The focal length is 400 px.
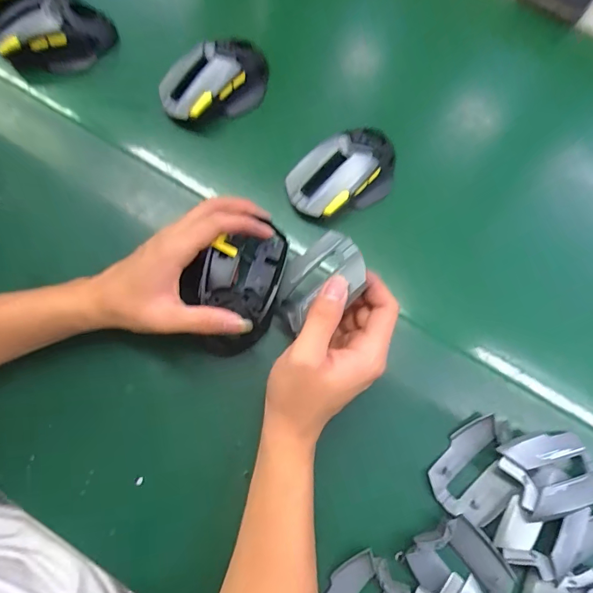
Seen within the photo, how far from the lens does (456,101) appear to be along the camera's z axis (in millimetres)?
1021

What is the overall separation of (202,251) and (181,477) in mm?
187

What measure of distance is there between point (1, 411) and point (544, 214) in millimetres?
1046

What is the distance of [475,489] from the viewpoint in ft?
1.049

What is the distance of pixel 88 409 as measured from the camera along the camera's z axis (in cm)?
33.5

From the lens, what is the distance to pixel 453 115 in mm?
1058

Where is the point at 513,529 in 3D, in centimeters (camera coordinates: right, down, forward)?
(16.3, 17.5, 29.9)

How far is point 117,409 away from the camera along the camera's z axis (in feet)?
1.101

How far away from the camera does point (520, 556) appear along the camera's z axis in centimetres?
29.5

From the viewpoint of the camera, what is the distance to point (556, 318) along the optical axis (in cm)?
87.7

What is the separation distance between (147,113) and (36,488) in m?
0.357

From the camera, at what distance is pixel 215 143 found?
433 millimetres

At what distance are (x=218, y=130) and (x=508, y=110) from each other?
895mm

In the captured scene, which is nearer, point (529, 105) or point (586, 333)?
point (586, 333)

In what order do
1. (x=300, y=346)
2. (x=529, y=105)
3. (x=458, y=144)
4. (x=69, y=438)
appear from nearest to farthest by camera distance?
(x=300, y=346), (x=69, y=438), (x=529, y=105), (x=458, y=144)

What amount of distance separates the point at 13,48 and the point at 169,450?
1.358 ft

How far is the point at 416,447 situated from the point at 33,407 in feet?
1.057

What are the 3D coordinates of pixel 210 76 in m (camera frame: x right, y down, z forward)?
(-0.082, -0.210, 0.377)

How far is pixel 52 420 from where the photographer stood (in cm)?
33.3

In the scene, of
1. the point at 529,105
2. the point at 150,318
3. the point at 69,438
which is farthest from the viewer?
the point at 529,105

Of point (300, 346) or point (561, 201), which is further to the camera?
point (561, 201)

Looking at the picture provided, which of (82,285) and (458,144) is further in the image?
(458,144)

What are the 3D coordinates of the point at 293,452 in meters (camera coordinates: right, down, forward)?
(-0.002, 0.108, 0.276)
